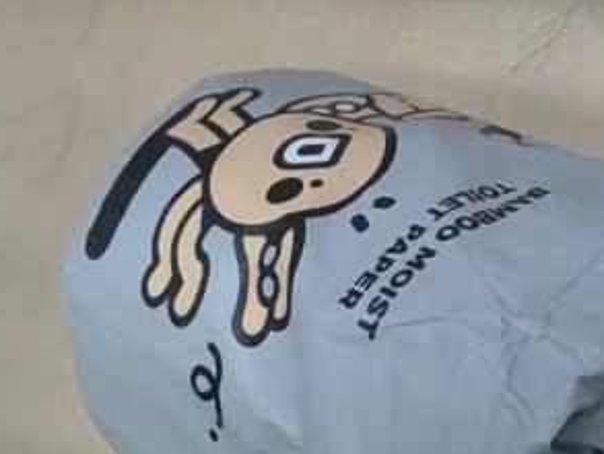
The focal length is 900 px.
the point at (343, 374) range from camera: 5.0 in.
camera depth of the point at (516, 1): 10.5 in.
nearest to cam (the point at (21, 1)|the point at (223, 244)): The point at (223, 244).
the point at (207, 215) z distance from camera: 6.4 in.
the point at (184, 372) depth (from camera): 6.1 in.
